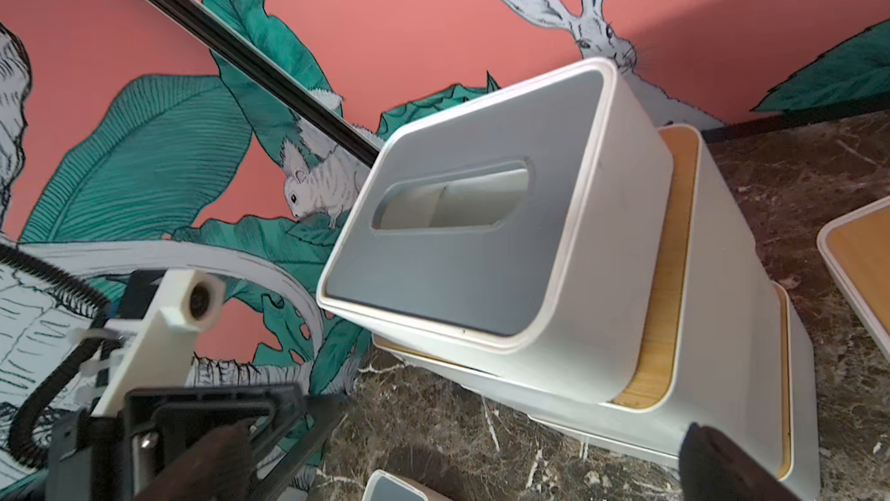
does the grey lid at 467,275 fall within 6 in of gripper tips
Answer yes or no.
Yes

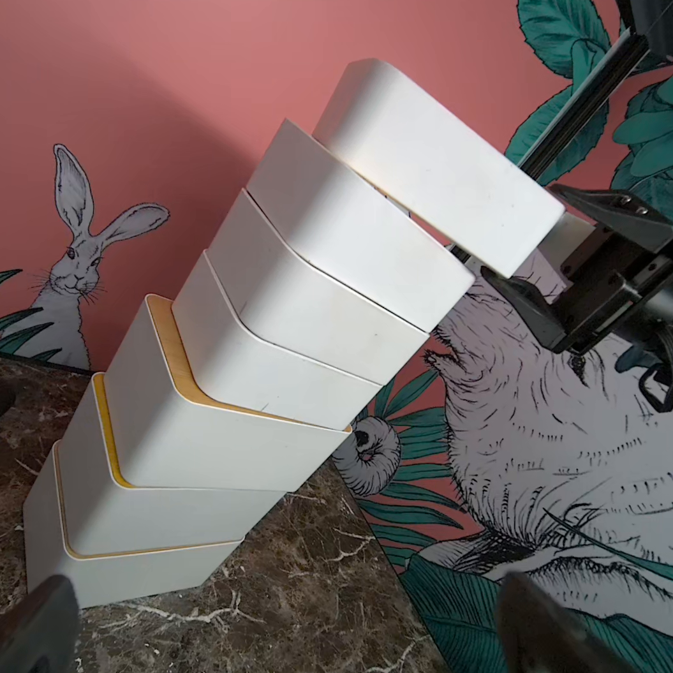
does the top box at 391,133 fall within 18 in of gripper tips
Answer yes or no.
Yes

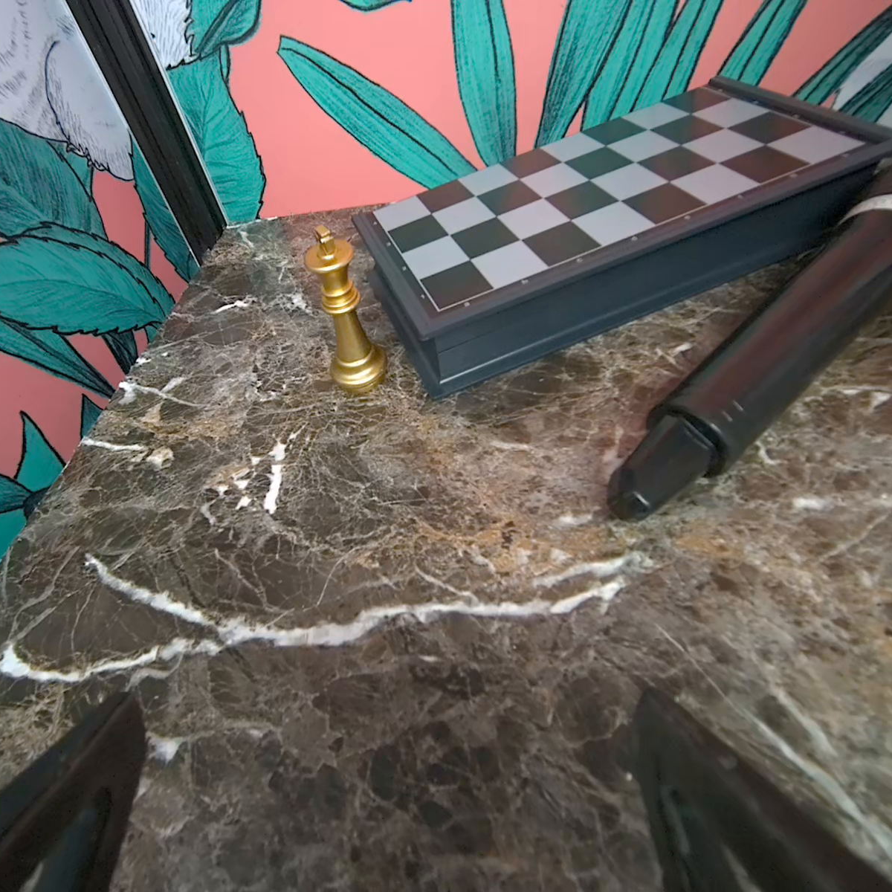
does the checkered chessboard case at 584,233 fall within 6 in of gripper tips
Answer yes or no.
No

